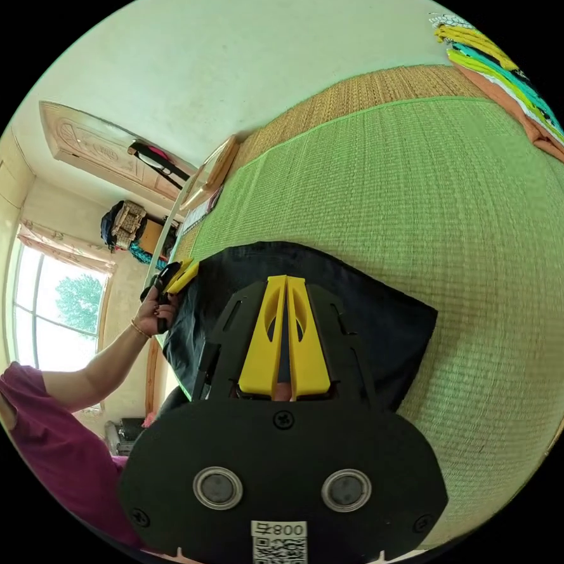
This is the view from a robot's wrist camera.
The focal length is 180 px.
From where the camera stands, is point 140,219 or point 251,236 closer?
Point 251,236

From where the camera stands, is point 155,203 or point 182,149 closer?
Point 182,149

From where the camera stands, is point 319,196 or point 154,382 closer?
Point 319,196

